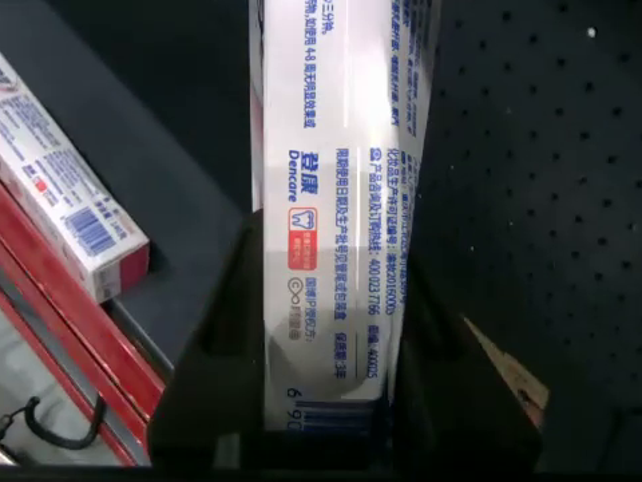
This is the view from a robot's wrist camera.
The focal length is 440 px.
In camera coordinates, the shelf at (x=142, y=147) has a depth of 38.5cm.
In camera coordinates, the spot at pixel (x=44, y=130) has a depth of 29.3cm.
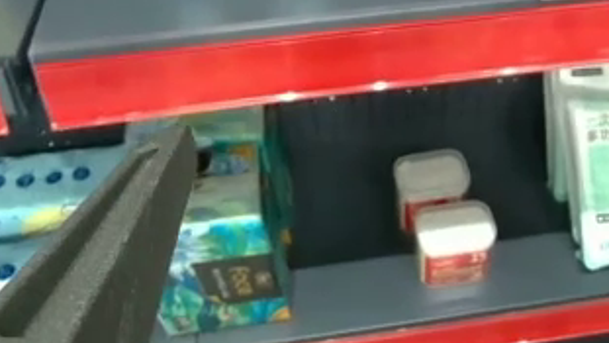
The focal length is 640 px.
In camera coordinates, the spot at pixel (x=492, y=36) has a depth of 38.4cm.
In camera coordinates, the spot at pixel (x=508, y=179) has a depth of 78.2cm.
